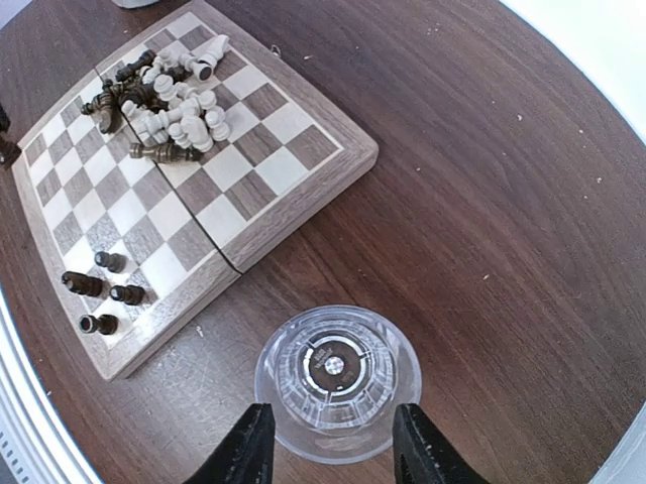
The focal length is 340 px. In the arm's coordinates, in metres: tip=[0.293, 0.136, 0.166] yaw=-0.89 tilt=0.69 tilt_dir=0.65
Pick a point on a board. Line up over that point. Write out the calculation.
Board: pixel (192, 224)
Where the gripper would land: (328, 369)
Offset right in the picture ≈ -0.101 m
Offset up in the picture ≈ 0.106 m
Picture right, in the arm's axes = (cos(yaw), sin(yaw)) = (cos(-0.89), sin(-0.89)) = (0.629, -0.777)
Picture up, in the arm's axes = (-sin(yaw), cos(yaw)) = (0.777, 0.629)
Move = offset right × picture right + offset up × picture up = -0.101 × (0.629, -0.777) + 0.106 × (0.777, 0.629) = (0.019, 0.145) m
New position = tip + move = (0.293, 0.136) + (0.019, 0.145) = (0.312, 0.281) m
Length of the move = √(0.019² + 0.145²) = 0.146 m
Already lined up (within 0.02 m)? 0.146 ≥ 0.02, so no
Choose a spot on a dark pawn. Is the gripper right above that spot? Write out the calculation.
Dark pawn: pixel (106, 323)
Where the gripper would land: (328, 369)
Offset right in the picture ≈ -0.166 m
Offset up in the picture ≈ 0.028 m
Picture right, in the arm's axes = (cos(yaw), sin(yaw)) = (cos(-0.89), sin(-0.89)) = (0.629, -0.777)
Picture up, in the arm's axes = (-sin(yaw), cos(yaw)) = (0.777, 0.629)
Move = offset right × picture right + offset up × picture up = -0.166 × (0.629, -0.777) + 0.028 × (0.777, 0.629) = (-0.083, 0.147) m
New position = tip + move = (0.293, 0.136) + (-0.083, 0.147) = (0.210, 0.283) m
Length of the move = √((-0.083)² + 0.147²) = 0.169 m
Lined up (within 0.02 m)? 0.169 ≥ 0.02, so no
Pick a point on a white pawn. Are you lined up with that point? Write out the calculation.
White pawn: pixel (220, 131)
Where the gripper would land: (328, 369)
Offset right in the picture ≈ -0.082 m
Offset up in the picture ≈ 0.178 m
Picture right, in the arm's axes = (cos(yaw), sin(yaw)) = (cos(-0.89), sin(-0.89)) = (0.629, -0.777)
Picture up, in the arm's axes = (-sin(yaw), cos(yaw)) = (0.777, 0.629)
Move = offset right × picture right + offset up × picture up = -0.082 × (0.629, -0.777) + 0.178 × (0.777, 0.629) = (0.087, 0.176) m
New position = tip + move = (0.293, 0.136) + (0.087, 0.176) = (0.380, 0.312) m
Length of the move = √(0.087² + 0.176²) = 0.196 m
Lined up (within 0.02 m)? 0.196 ≥ 0.02, so no
